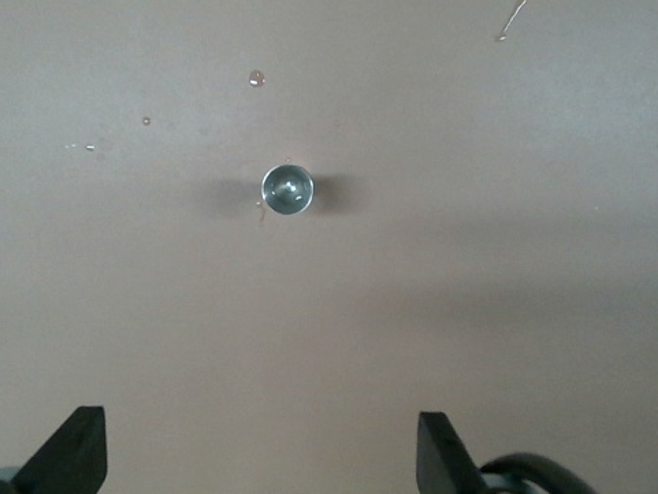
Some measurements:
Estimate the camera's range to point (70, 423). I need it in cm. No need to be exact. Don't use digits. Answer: fourteen centimetres
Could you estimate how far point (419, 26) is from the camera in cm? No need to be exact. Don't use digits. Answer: fifty-eight centimetres
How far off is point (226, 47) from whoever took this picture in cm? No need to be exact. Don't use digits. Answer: fifty-eight centimetres
